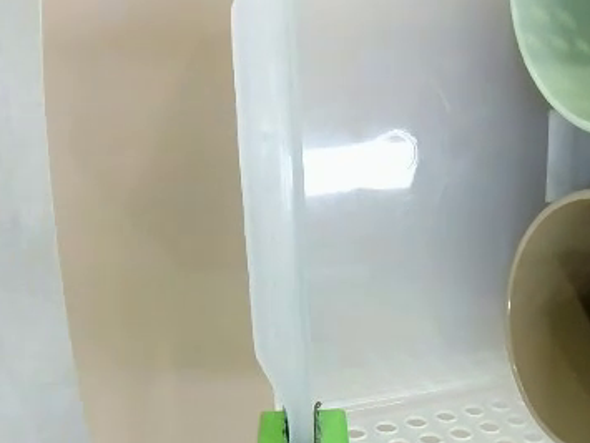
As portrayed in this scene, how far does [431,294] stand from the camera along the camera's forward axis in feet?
0.702

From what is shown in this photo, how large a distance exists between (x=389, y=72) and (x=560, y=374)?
4.77 inches

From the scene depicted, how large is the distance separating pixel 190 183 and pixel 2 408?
1173mm

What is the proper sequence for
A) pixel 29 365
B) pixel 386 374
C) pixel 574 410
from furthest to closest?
1. pixel 29 365
2. pixel 386 374
3. pixel 574 410

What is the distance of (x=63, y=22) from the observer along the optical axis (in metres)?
0.224

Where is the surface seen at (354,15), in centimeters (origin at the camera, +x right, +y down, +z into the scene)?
(2.2, -7.6, 21.3)

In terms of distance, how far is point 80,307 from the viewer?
24.9 cm

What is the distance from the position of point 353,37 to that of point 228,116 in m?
0.058

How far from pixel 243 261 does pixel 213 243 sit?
1.4 cm

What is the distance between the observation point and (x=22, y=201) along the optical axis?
1.068 m

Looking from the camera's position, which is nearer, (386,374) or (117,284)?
(386,374)

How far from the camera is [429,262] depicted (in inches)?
8.45

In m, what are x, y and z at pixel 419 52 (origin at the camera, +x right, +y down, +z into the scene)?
(0.046, -0.063, 0.214)

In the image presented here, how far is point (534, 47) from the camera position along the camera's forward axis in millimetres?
178

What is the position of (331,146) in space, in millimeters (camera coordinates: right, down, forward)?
(13, -27, 217)

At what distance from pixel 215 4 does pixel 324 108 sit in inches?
2.42

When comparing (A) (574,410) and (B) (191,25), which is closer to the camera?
(A) (574,410)

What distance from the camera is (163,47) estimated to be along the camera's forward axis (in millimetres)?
228

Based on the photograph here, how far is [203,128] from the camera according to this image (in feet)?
0.771

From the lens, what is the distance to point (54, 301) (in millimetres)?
1110

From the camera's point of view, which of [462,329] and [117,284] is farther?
[117,284]

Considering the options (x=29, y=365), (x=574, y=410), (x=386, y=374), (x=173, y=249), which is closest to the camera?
(x=574, y=410)

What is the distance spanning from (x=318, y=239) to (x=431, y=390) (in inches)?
2.78
